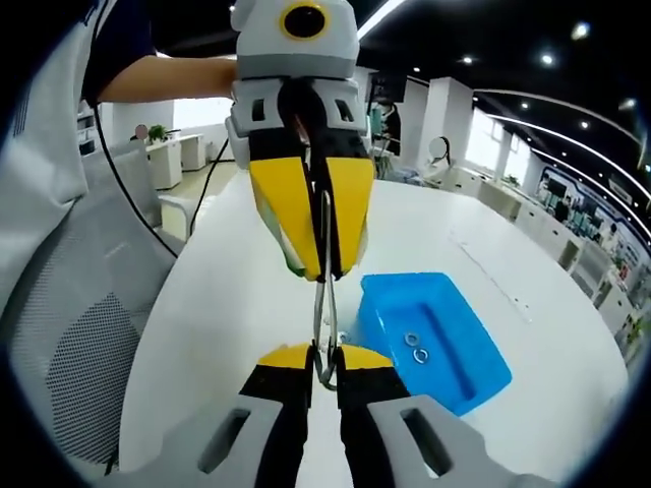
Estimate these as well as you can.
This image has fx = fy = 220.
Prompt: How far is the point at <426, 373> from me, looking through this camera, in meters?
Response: Roughly 0.183 m.

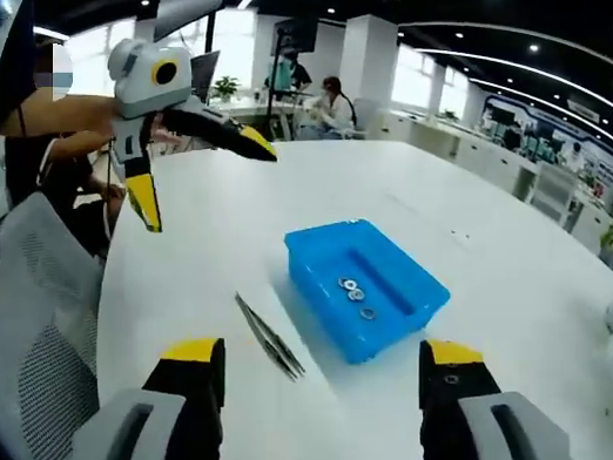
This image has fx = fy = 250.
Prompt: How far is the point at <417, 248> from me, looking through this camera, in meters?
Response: Roughly 0.386 m.

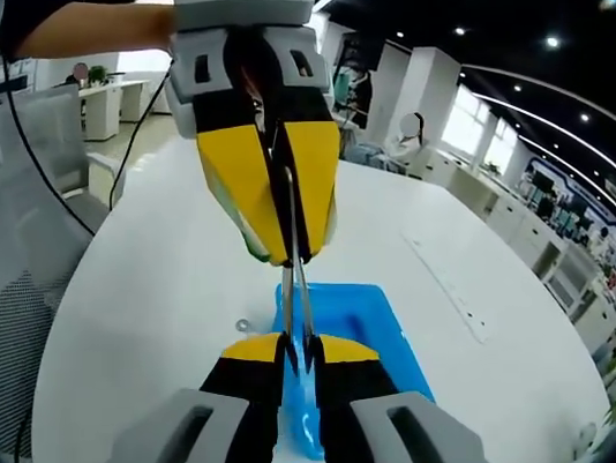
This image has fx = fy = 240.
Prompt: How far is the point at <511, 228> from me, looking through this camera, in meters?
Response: Roughly 1.814 m.

